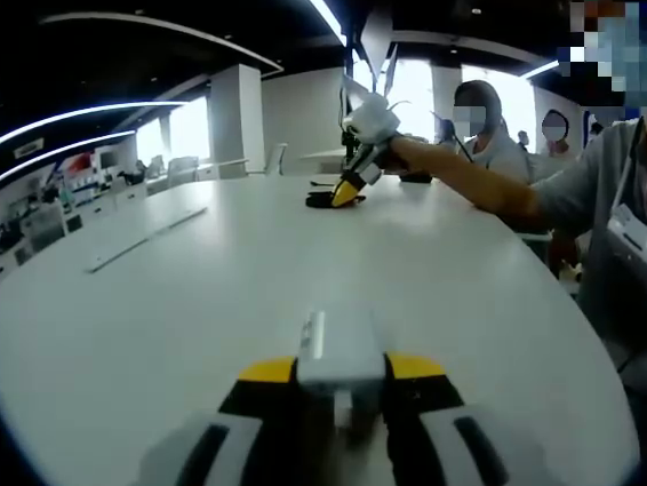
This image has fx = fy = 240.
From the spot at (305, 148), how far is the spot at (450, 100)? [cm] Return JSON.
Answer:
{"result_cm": 322}
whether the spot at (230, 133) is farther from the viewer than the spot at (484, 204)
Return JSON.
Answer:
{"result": true}
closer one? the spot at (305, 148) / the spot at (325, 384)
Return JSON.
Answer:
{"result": "spot at (325, 384)"}
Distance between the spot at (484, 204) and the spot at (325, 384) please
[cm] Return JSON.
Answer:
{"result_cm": 42}
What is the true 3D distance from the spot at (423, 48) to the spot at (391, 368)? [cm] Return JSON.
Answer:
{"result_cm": 524}
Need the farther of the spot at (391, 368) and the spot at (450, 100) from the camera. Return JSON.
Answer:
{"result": "spot at (450, 100)"}
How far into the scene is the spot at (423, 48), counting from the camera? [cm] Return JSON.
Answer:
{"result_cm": 320}
